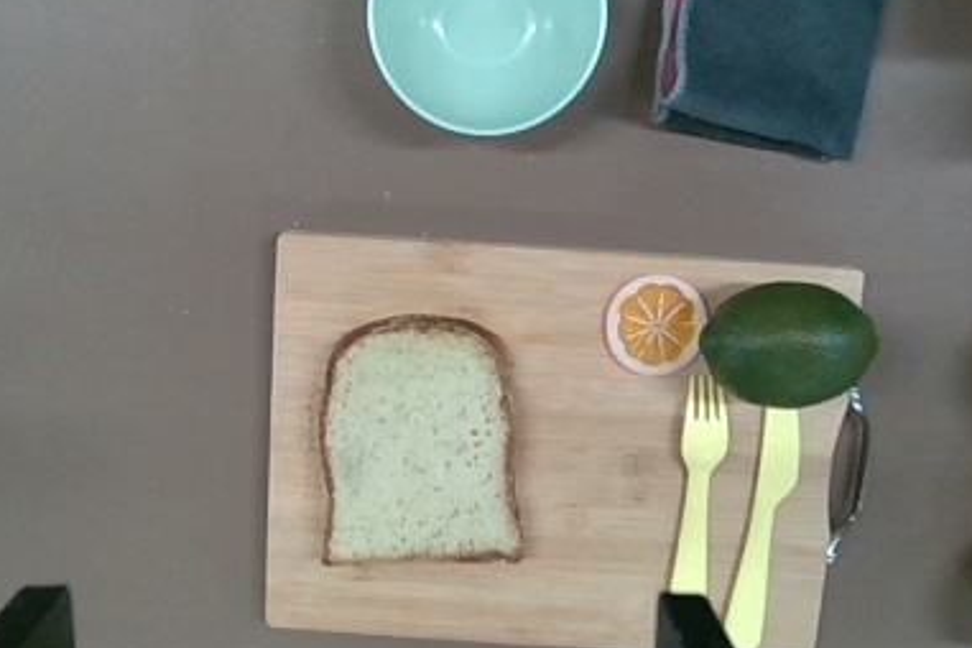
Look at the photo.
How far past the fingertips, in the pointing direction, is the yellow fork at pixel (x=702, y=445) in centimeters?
38.3 cm
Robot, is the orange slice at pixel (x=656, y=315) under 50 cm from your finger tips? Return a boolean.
true
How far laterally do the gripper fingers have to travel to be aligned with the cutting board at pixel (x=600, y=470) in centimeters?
right by 10.7 cm
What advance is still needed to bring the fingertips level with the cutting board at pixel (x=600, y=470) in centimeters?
39.5 cm
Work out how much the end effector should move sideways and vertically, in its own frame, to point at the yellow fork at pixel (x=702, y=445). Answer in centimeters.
right by 16.3 cm, down by 9.2 cm
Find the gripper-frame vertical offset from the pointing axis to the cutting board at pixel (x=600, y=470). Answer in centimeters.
down by 11.0 cm
